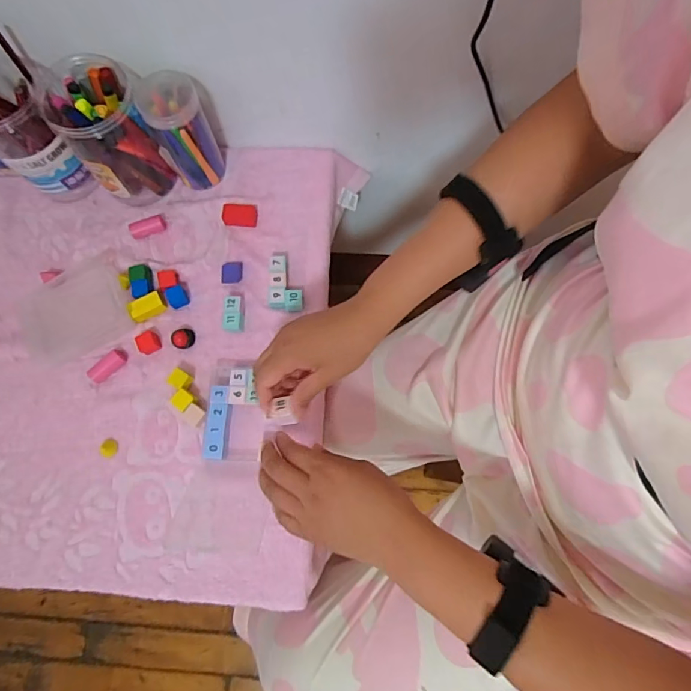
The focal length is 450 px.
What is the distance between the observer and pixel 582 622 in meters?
0.306

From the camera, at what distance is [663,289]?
0.759 feet

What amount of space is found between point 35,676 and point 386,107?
1305 mm

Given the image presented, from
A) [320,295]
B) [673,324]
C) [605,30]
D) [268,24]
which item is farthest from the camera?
[320,295]

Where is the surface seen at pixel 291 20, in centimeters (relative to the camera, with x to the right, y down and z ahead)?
(-5.4, -32.2, 45.0)

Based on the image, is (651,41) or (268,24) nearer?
(651,41)

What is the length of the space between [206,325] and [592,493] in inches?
17.69

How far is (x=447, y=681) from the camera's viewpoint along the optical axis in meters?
0.455

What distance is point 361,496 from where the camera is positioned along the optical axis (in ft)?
1.235

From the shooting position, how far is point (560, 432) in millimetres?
359

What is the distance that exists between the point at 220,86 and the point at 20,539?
1.886ft

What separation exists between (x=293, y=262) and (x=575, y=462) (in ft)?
1.287

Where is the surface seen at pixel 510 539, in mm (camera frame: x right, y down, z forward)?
(159, 187, 439)

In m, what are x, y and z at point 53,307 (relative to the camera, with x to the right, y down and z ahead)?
(-0.366, -0.048, 0.570)

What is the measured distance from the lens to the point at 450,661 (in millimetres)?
451

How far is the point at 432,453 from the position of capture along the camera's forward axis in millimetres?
546

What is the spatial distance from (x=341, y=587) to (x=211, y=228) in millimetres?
476

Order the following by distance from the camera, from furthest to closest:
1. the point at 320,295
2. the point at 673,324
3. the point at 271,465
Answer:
the point at 320,295 → the point at 271,465 → the point at 673,324

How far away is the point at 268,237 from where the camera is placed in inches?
23.48

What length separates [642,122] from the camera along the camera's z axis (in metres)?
0.294

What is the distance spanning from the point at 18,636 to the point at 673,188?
4.487 ft

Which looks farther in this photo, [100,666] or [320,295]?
[100,666]

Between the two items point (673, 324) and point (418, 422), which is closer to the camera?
point (673, 324)
